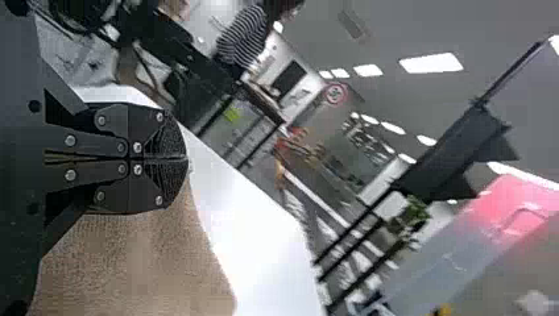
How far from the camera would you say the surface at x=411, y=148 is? approximately 6.17 meters
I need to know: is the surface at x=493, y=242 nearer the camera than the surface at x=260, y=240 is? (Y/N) N
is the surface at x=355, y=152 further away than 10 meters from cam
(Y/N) N
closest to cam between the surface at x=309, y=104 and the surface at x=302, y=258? the surface at x=302, y=258
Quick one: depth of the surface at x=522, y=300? approximately 1.60 meters
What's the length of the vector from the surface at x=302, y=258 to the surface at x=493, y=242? approximately 1.89 meters
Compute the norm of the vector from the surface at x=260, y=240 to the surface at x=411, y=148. approximately 6.27 meters
